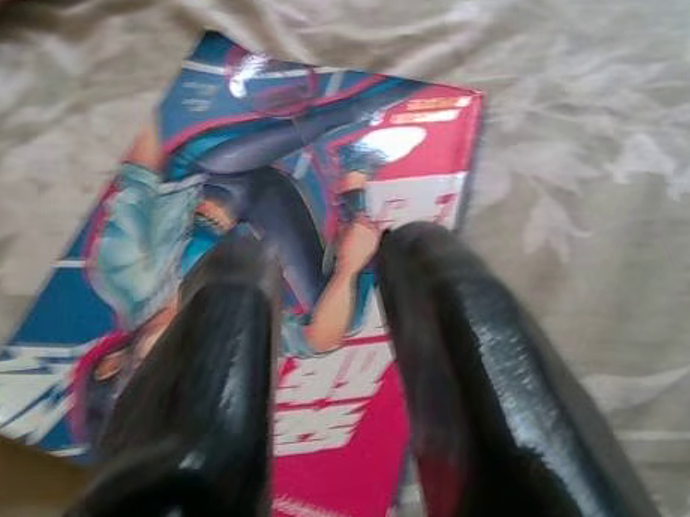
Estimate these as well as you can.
**What distance is the surface at (486, 44) from the camera at, in inches? Number only.**
12.7

**Where along the depth axis is the surface at (20, 313), counting from the camera, in inches? Number only.**
9.4

**Does the camera see the surface at (387, 200) at a greater distance than the surface at (291, 11)?**
nope

**Would you say the surface at (234, 57) or the surface at (243, 222) is farther from the camera?**
surface at (234, 57)

**The surface at (686, 78) — depth, in inches? Number only.**
12.0

**How far is the surface at (486, 44) away from the surface at (291, 11), in inches? Number only.**
4.4

**distance from the surface at (387, 200) to the surface at (20, 313), in inches? Number only.**
6.3

